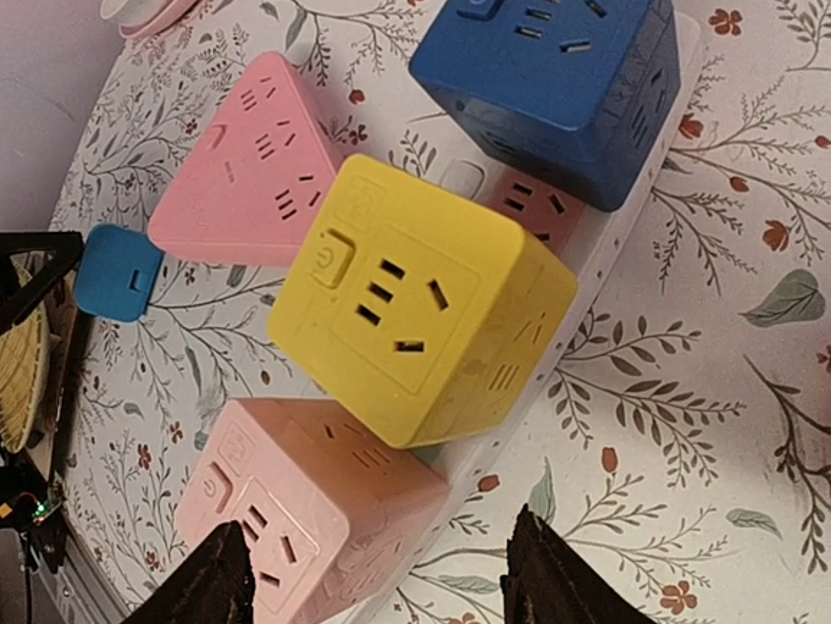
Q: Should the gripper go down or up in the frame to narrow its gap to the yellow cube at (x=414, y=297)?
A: up
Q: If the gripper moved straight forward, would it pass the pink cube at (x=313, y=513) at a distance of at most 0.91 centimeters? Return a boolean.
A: false
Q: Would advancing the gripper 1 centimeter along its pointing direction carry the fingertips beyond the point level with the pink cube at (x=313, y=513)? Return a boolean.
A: false
